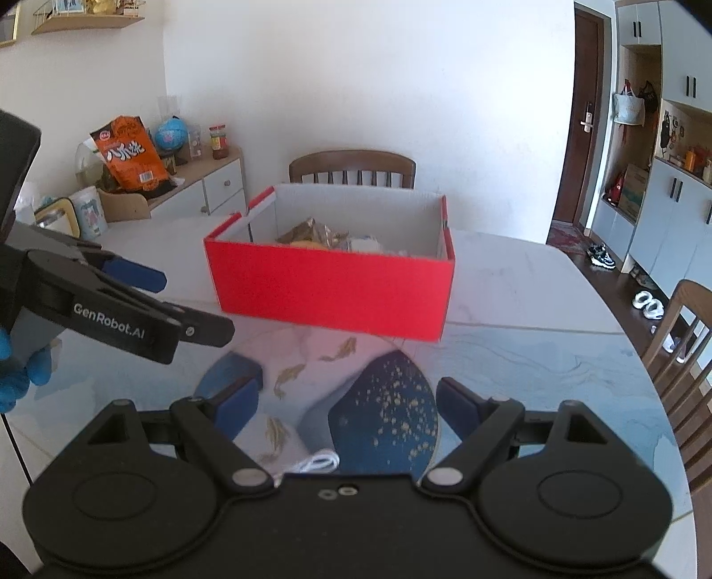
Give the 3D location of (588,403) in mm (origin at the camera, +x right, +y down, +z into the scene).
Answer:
(260, 108, 278)

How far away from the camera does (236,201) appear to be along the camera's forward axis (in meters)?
1.19

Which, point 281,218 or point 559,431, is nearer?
point 559,431

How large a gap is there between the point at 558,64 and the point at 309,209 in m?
1.11

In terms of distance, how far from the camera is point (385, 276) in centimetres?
32.3

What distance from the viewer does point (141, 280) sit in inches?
8.62

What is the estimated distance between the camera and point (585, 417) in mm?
71

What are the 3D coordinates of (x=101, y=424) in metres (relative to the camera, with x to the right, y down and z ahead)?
(-0.065, 0.032, 0.065)

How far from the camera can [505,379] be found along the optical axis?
0.32 m

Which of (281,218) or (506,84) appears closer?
(281,218)

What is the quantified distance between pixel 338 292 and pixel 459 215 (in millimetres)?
1040

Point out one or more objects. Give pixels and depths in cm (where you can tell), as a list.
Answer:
- red box (329, 289): 34.8 cm
- orange bag (128, 155): 65.3 cm
- white cord (316, 463)

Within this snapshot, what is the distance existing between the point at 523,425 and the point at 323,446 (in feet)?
0.70

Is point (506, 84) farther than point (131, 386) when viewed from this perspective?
Yes

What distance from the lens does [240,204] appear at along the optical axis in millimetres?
1234

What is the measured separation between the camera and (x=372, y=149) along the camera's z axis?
112.3cm

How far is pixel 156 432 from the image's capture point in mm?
78

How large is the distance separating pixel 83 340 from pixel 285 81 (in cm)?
108.4
